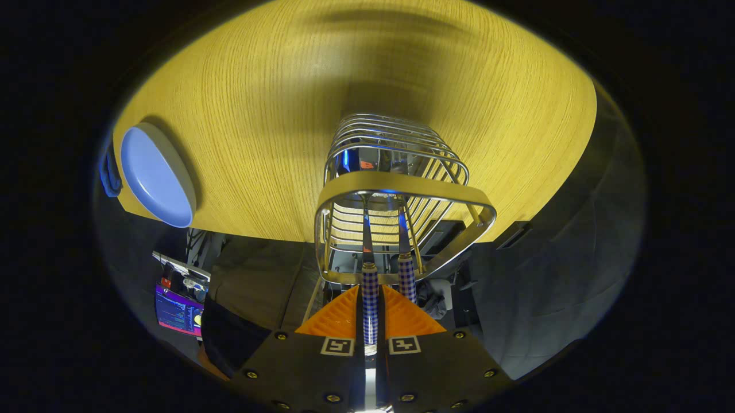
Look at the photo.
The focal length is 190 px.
Measured from the camera, the spot at pixel (x=502, y=319) sits behind the spot at pixel (x=347, y=295) by 45.0 centimetres.
Of the spot at pixel (x=492, y=330) and the spot at pixel (x=443, y=274), nearest the camera position is the spot at pixel (x=492, y=330).
The spot at pixel (x=500, y=136) and the spot at pixel (x=500, y=287) differ in depth, and the closer of them is the spot at pixel (x=500, y=136).
Straight-line distance, the spot at pixel (x=492, y=330) to the spot at pixel (x=347, y=295): 95.3 centimetres.
The spot at pixel (x=500, y=287) and the spot at pixel (x=500, y=136) sit about 80.6 centimetres from each other.
The range from the camera to the spot at pixel (x=491, y=172) is 20.7 centimetres.
